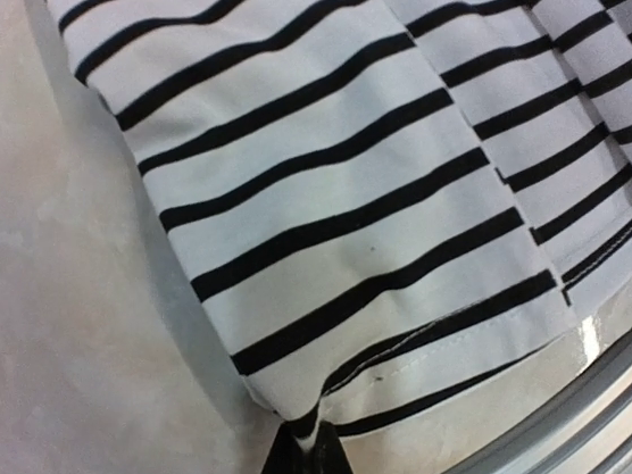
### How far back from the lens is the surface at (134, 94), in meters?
Somewhere near 0.085 meters.

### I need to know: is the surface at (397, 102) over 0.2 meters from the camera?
No

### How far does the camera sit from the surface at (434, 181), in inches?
Looks like 3.9 inches.

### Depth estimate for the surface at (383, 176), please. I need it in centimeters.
9.8 centimeters, roughly.

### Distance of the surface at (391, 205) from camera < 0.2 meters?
Yes

